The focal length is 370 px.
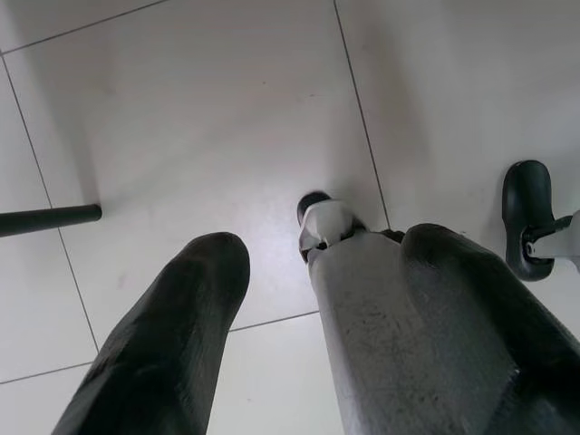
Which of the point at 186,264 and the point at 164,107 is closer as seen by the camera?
the point at 186,264

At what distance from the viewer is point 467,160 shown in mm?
588

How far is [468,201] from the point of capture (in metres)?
0.597

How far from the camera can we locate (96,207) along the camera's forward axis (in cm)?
63.9

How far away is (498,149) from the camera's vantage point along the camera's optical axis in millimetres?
583

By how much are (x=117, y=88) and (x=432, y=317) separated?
0.670 metres

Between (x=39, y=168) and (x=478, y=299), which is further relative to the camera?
(x=39, y=168)

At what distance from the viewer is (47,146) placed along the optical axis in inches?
24.91

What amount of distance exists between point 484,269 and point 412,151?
0.554m

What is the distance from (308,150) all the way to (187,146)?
0.207 meters

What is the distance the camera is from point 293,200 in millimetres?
615

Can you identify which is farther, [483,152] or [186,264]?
[483,152]

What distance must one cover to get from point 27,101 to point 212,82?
1.082 ft

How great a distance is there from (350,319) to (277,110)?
0.498m

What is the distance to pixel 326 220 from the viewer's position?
31.7 cm

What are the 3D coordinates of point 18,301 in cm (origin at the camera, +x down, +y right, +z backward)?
(15.7, -51.5, -67.3)

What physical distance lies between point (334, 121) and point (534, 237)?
0.358m

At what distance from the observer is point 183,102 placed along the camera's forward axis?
0.609m

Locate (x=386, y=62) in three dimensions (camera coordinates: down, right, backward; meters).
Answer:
(-0.244, 0.146, -0.572)

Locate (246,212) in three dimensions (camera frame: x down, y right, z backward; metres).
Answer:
(-0.009, -0.080, -0.624)

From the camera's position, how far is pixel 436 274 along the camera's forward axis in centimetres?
8.3
